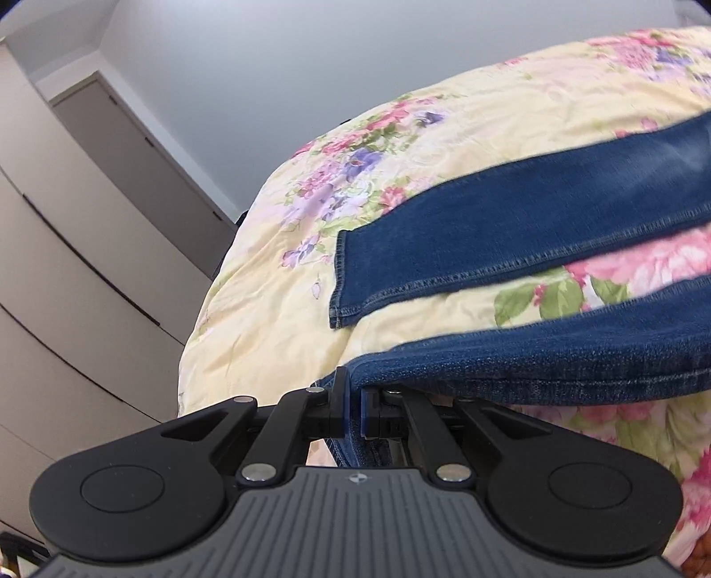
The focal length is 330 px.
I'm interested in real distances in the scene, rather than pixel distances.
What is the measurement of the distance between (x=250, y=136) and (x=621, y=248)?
8.128 ft

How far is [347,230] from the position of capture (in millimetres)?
478

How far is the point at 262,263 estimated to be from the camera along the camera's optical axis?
53.5 centimetres

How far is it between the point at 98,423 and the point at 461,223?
1539mm

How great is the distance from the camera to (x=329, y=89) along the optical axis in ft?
5.880

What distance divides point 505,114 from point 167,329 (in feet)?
5.339

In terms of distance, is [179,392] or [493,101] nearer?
[179,392]

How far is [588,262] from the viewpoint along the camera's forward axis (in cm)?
24.7

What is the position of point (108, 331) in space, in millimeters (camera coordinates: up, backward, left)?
(-159, -1181, 1116)

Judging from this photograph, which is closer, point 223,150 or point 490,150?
point 490,150

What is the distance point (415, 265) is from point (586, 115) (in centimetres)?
38.3

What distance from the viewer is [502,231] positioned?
1.041ft

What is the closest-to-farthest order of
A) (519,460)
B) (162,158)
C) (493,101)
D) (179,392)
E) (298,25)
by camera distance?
1. (519,460)
2. (179,392)
3. (493,101)
4. (298,25)
5. (162,158)

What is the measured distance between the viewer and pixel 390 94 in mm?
1749

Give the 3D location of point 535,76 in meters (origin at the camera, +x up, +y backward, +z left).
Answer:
(0.479, -0.525, -0.390)

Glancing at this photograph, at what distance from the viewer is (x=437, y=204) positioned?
0.392m

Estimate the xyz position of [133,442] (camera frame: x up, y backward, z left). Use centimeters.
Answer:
(-3.5, -6.1, 5.4)

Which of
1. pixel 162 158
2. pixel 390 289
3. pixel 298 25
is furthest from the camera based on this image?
pixel 162 158

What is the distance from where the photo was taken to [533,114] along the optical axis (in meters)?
0.432

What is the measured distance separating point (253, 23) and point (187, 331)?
1.900 meters

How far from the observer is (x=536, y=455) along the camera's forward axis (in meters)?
0.061

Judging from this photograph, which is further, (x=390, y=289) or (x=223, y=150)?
(x=223, y=150)

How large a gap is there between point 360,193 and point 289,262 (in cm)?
16.8
